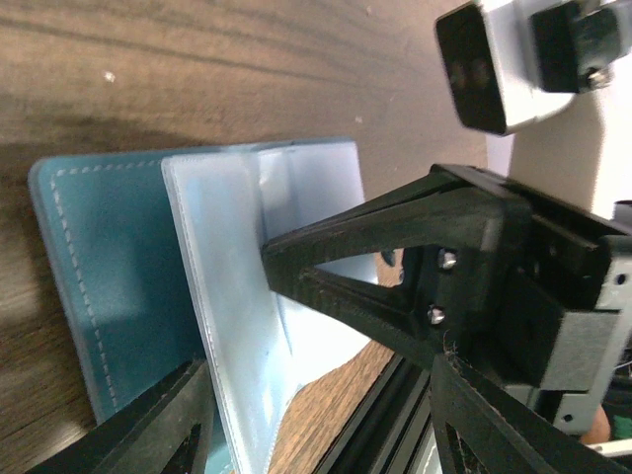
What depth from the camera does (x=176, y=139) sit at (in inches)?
4.72

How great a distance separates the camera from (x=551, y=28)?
0.10m

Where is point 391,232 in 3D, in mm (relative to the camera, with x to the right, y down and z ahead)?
(23, -2, 122)

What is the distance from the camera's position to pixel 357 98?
0.23 meters

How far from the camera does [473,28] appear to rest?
11.4cm

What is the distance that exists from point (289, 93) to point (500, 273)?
0.12 m

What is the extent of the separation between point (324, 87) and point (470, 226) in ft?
0.39

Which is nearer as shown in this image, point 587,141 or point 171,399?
point 171,399

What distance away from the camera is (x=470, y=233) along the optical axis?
0.380 ft

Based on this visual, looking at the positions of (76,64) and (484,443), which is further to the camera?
(76,64)

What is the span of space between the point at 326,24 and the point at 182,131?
121 mm

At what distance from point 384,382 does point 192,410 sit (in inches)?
7.74

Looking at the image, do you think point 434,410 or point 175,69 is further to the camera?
point 175,69

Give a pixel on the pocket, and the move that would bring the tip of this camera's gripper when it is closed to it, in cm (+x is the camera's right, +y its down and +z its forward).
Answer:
[228,297], offset (-2.7, -1.8, 1.6)

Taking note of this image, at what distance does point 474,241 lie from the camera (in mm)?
116

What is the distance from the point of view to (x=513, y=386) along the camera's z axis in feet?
0.37

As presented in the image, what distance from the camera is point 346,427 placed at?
0.682ft

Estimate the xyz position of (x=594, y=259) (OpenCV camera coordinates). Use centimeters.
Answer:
(7.0, 0.5, 9.7)
